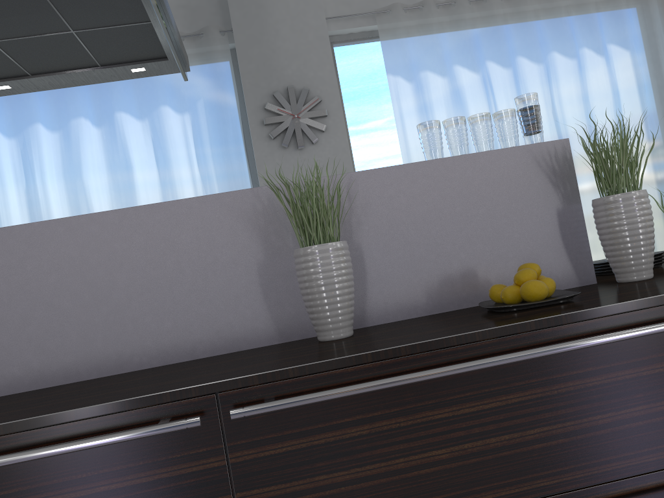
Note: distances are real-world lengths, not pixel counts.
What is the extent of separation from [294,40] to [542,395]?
13.1 ft

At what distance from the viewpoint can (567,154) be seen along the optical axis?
5.70 feet

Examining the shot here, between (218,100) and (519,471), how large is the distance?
13.0ft

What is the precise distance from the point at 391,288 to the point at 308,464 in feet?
2.11

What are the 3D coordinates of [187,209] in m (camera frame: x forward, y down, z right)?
(1.61, -0.11, -0.41)

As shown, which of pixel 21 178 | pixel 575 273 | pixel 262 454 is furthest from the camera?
pixel 21 178

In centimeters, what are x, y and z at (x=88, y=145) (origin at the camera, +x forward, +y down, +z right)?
(447, -80, -189)

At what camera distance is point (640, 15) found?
16.5 feet

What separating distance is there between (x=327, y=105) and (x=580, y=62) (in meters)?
2.25

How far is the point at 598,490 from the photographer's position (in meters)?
1.20

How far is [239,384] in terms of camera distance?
1.13m

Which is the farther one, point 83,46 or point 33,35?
point 83,46

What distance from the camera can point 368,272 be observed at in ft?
5.42

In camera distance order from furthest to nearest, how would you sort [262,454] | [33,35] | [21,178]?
[21,178] > [33,35] > [262,454]

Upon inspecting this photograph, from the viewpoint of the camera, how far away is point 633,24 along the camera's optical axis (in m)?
5.03

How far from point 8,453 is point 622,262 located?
1545 millimetres

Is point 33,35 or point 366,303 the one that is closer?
point 366,303

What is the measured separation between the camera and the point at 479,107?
189 inches

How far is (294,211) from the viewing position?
1.47 meters

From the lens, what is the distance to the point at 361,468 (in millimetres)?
1151

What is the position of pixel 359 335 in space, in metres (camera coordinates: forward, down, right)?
(1.47, 0.22, 0.07)

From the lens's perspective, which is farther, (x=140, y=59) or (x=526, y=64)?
(x=526, y=64)

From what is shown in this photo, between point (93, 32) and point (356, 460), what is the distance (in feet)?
5.90
